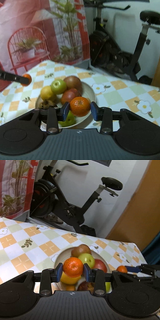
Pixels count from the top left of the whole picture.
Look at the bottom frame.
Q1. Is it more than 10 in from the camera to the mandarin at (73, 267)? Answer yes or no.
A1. No

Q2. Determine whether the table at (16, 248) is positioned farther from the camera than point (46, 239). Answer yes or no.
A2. No

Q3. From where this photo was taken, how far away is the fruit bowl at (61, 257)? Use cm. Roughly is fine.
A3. Around 27 cm

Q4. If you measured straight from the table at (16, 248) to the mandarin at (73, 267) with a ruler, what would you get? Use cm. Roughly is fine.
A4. Around 22 cm

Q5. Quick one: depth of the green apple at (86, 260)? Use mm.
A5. Around 223 mm

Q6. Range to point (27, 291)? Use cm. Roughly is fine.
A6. Around 5 cm

